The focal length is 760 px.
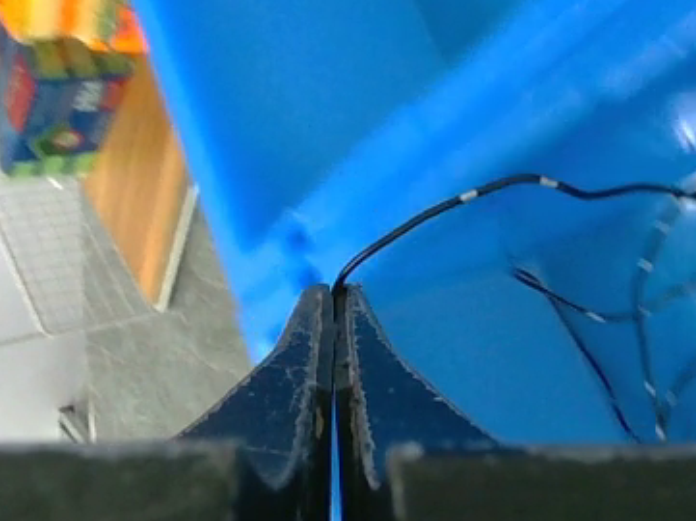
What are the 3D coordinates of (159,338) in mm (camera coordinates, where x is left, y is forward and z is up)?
(133, 532, -54)

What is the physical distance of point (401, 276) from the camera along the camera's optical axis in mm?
192

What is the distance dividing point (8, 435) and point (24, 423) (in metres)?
0.017

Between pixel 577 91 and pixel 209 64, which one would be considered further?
pixel 209 64

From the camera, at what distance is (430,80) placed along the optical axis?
262mm

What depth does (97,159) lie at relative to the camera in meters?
0.532

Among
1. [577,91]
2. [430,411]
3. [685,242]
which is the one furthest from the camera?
[685,242]

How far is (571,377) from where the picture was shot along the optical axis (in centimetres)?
23.6

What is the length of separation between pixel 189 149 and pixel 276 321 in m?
0.059

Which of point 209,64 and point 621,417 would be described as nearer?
point 209,64

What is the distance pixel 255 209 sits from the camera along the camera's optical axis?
0.206 metres

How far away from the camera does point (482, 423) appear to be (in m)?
0.214

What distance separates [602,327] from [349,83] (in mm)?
110

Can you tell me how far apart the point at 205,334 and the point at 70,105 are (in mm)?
166

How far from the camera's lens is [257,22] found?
232 mm

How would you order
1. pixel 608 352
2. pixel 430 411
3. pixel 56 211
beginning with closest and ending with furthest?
pixel 430 411 < pixel 608 352 < pixel 56 211

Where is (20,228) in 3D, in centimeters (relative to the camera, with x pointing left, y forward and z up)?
(28.8, 65.7, 2.8)

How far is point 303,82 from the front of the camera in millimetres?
231

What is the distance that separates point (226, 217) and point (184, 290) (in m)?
0.296

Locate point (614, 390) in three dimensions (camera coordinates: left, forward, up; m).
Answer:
(-0.083, 0.238, -0.040)

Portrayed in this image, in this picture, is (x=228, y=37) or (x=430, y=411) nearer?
(x=430, y=411)

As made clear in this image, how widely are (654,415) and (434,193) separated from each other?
0.436ft

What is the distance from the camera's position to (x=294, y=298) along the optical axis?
0.602ft
